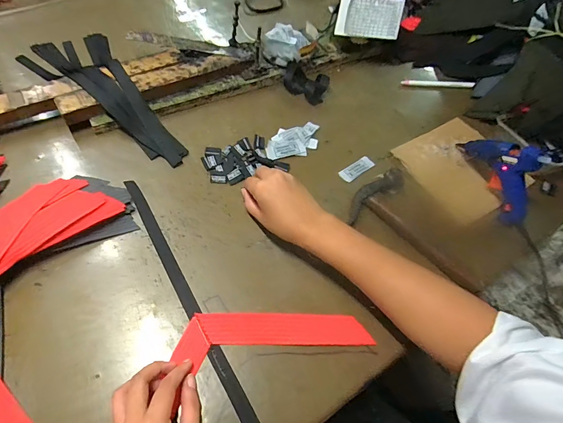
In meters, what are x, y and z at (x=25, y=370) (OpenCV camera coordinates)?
(-0.261, 0.162, 0.318)

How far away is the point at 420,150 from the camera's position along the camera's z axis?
0.578 m

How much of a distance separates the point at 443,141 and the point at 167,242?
0.464 metres

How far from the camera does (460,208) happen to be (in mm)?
570

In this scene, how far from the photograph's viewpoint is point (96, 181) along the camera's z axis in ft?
1.380

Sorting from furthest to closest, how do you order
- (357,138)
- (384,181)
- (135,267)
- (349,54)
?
(349,54) → (357,138) → (384,181) → (135,267)

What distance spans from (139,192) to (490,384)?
0.426 metres

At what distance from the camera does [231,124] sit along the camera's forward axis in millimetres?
543

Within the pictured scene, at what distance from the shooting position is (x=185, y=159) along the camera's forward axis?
49.5 cm

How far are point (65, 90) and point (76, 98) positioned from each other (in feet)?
0.083

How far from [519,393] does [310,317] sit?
0.624ft

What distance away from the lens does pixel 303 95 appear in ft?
2.008

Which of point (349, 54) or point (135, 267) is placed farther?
point (349, 54)

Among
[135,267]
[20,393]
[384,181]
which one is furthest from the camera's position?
[384,181]

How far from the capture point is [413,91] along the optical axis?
66.9 cm

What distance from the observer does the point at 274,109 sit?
0.585 metres

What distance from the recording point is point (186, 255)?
1.376 ft

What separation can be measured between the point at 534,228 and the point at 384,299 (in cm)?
37.3

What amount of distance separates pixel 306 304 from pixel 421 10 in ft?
2.434

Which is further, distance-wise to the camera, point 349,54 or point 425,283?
point 349,54

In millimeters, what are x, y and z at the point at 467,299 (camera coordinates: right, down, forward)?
(174, 84, 354)

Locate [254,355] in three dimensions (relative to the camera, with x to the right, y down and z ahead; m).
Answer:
(-0.031, 0.156, 0.373)
